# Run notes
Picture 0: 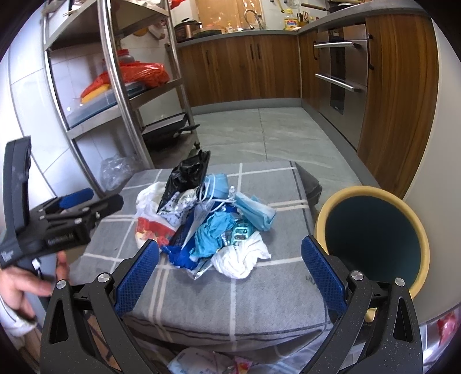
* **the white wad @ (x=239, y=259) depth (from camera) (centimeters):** 25.7
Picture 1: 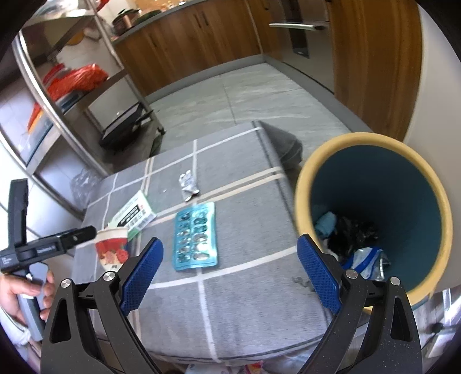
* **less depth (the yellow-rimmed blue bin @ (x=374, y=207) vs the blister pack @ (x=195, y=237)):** blister pack
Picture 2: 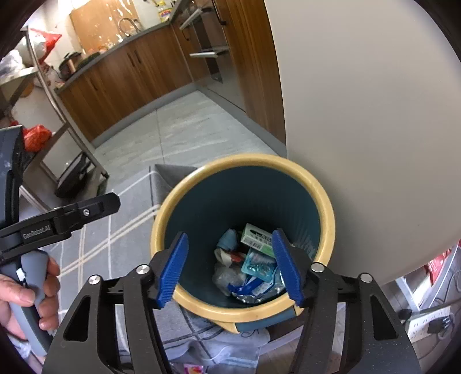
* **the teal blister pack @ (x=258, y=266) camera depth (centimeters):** 34.2
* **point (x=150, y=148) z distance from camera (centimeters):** 98.3
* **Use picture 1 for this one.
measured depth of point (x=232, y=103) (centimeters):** 94.2
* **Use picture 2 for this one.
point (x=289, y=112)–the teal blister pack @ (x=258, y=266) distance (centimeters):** 29.8
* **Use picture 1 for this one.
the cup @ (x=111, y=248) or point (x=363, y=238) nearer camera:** cup @ (x=111, y=248)
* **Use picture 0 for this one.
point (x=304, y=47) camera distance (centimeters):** 101.0
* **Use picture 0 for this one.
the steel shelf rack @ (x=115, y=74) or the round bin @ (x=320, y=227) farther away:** steel shelf rack
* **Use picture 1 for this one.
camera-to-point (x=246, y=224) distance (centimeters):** 23.4
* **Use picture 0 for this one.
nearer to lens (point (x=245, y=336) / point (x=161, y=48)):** point (x=245, y=336)
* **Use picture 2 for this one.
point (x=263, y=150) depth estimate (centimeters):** 70.6
